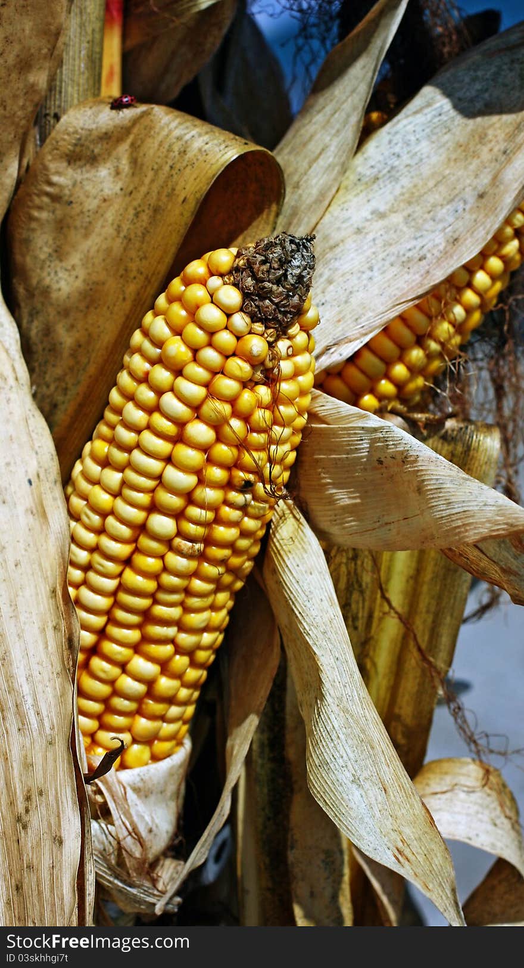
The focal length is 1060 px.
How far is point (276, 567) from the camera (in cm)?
33.0
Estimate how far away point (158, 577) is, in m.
0.319
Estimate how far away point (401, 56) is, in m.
0.412
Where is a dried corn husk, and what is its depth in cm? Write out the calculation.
Position in the image: (348, 722)
Edges: (275, 510), (452, 922)
Size in the image = sqrt((452 - 275)**2 + (922 - 510)**2) = 448 px
Actual size ~ 13.5 cm
Distance = focal length * actual size / size in the image = 1060 * 13.5 / 448 = 31.9 cm
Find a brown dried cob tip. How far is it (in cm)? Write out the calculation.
Position in the image: (274, 280)
Edges: (266, 339), (284, 232)
Size in the image = sqrt((284 - 266)**2 + (339 - 232)**2) = 109 px
Actual size ~ 3.0 cm
Distance = focal length * actual size / size in the image = 1060 * 3.0 / 109 = 29.2 cm
